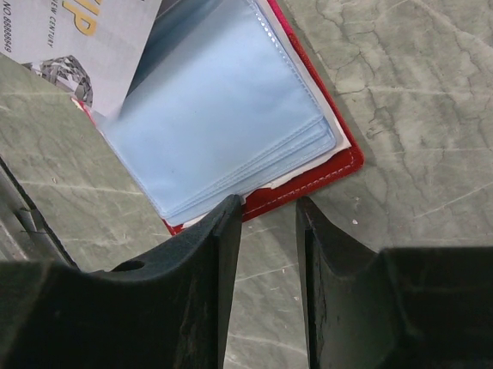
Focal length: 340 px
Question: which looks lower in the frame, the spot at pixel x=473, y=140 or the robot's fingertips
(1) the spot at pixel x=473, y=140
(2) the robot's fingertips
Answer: 2

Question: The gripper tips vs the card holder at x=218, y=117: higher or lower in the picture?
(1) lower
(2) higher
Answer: 1

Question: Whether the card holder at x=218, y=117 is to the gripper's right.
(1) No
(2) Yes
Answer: 1

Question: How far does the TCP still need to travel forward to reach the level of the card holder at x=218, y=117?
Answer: 0.6 inches

